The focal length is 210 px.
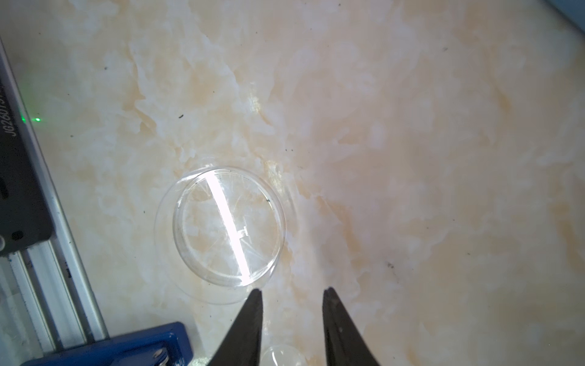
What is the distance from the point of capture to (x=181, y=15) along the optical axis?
14.8 centimetres

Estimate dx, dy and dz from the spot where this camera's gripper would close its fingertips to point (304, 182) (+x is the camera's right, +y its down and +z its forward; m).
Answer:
(0.011, -0.051, 0.056)

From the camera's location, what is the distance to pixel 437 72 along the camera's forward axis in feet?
0.457

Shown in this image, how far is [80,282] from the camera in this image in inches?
6.64

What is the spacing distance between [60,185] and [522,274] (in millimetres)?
355

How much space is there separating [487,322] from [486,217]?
0.240ft

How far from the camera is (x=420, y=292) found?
0.151 m

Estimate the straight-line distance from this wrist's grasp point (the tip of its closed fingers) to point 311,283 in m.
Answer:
0.067

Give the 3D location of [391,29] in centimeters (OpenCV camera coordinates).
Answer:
(6.8, -9.8, 13.9)

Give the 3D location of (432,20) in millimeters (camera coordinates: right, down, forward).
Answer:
(95, -102, 137)

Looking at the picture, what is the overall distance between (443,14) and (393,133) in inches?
3.10

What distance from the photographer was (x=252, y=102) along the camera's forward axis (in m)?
0.149

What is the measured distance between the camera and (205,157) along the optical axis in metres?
0.154

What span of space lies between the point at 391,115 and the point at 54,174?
10.40 inches

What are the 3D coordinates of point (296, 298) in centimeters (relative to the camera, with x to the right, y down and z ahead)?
(0.4, 8.2, 15.7)

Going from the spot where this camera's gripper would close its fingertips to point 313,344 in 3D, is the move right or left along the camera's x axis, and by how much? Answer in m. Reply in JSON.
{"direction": "right", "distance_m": 0.018}

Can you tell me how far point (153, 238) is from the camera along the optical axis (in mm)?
162

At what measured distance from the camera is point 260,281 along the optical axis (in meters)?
0.159

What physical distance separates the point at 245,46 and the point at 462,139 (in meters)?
0.164

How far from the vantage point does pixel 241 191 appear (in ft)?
0.507

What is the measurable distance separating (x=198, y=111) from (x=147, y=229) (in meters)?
0.095

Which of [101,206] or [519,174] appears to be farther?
[101,206]

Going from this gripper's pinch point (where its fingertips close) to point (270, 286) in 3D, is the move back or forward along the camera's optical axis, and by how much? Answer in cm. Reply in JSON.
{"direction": "forward", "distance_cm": 6.4}

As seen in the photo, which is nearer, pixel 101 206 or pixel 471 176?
pixel 471 176
